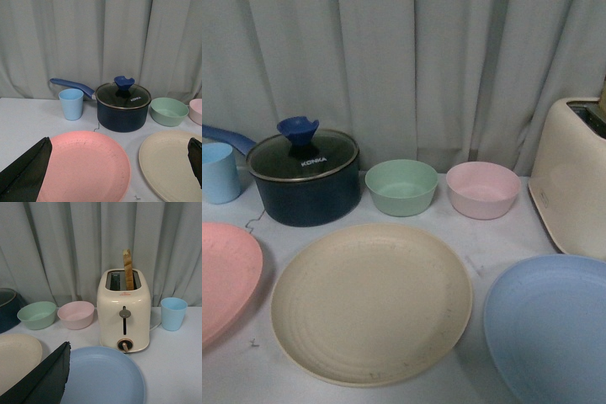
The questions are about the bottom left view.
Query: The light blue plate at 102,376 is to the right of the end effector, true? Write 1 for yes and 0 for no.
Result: 0
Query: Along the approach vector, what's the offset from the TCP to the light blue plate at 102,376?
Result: Approximately 6.7 in.
